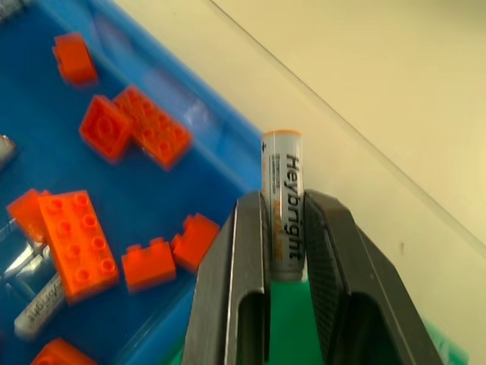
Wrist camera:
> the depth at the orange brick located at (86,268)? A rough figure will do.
18 cm
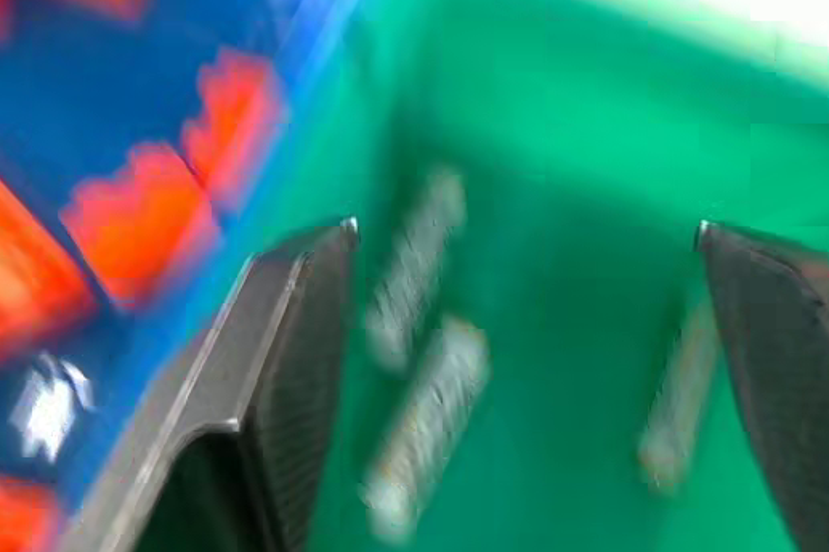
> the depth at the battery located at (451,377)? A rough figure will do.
17 cm
